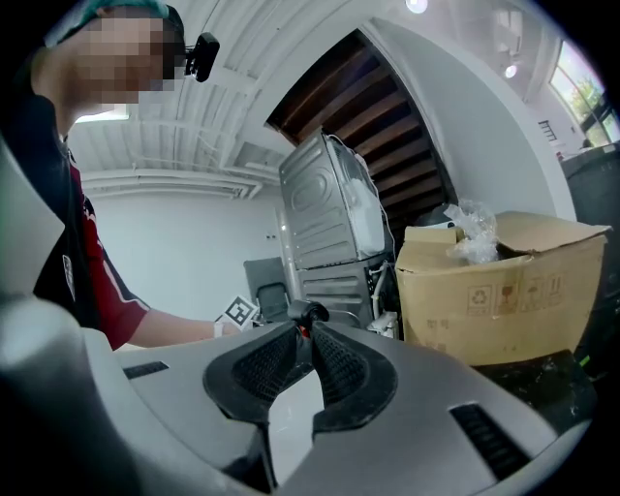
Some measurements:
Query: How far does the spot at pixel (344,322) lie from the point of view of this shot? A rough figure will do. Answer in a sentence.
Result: The spot at pixel (344,322) sits 30 inches from the camera.
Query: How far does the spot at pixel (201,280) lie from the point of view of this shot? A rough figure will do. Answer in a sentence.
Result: The spot at pixel (201,280) sits 68 inches from the camera.
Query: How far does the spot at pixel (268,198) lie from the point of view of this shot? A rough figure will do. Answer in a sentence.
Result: The spot at pixel (268,198) sits 108 inches from the camera.
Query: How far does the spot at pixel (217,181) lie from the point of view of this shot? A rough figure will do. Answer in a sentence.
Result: The spot at pixel (217,181) sits 72 inches from the camera.
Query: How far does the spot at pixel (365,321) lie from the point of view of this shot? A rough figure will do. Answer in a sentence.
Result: The spot at pixel (365,321) sits 26 inches from the camera.
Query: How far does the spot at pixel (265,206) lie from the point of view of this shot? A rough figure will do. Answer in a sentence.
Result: The spot at pixel (265,206) sits 104 inches from the camera.
